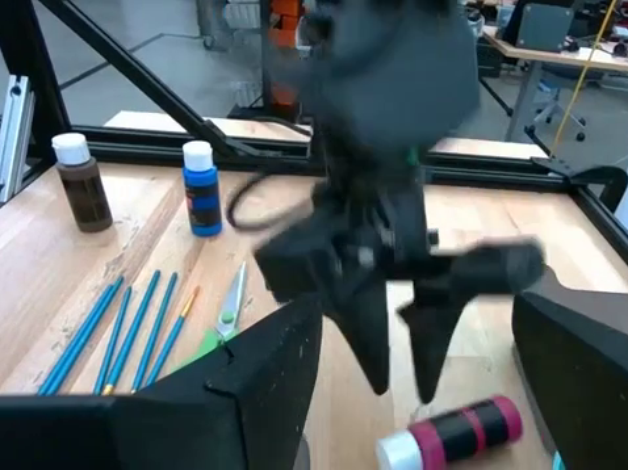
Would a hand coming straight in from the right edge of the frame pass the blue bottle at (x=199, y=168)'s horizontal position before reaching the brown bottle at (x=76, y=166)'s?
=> yes
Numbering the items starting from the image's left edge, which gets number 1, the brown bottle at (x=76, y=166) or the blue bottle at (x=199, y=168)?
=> the brown bottle
